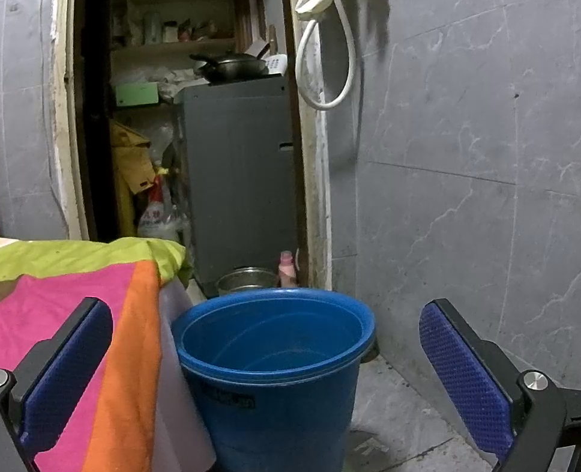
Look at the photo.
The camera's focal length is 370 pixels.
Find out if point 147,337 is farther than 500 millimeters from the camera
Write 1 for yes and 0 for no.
0
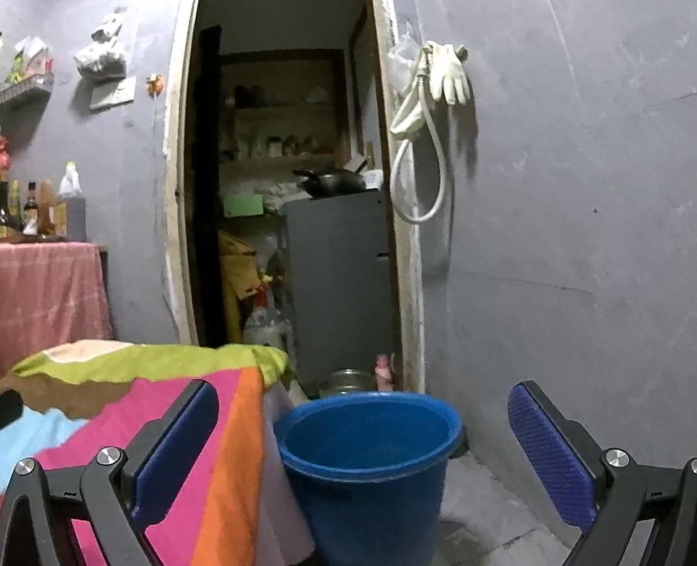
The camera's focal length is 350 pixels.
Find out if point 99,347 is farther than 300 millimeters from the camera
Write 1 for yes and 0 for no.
1
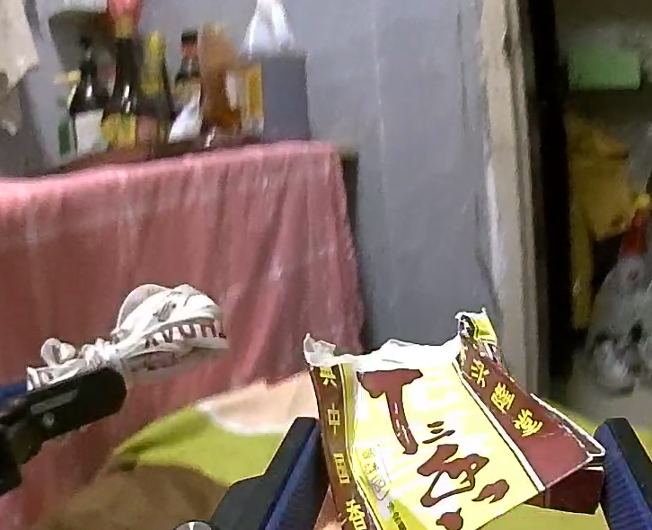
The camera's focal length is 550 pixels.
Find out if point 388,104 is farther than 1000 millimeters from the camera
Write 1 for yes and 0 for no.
0
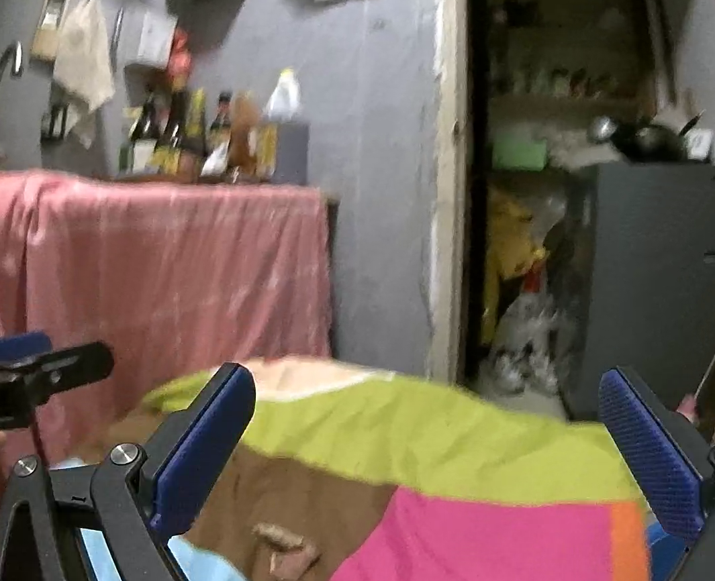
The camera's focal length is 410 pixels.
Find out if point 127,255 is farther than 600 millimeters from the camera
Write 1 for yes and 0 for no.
0
